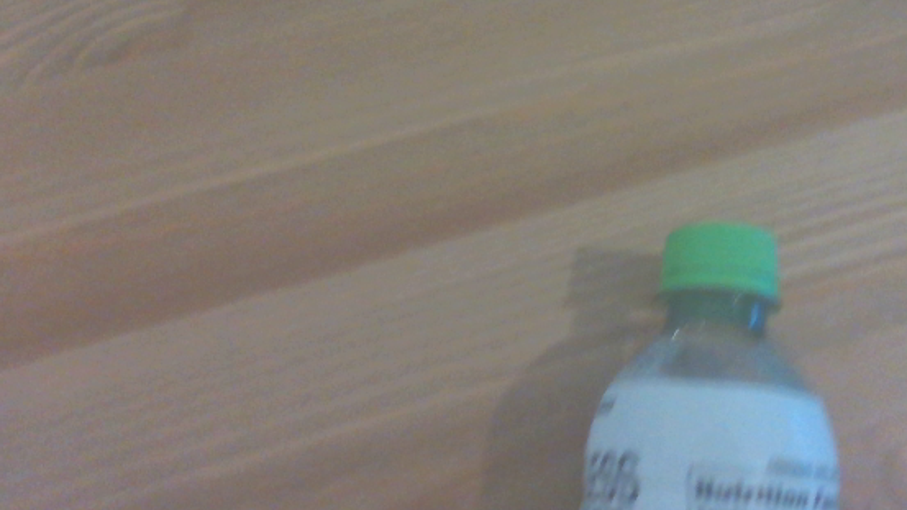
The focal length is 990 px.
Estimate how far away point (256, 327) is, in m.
0.278
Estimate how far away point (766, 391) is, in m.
0.224
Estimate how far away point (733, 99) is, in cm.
30.7
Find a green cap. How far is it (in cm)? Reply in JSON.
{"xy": [719, 255], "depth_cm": 24.9}
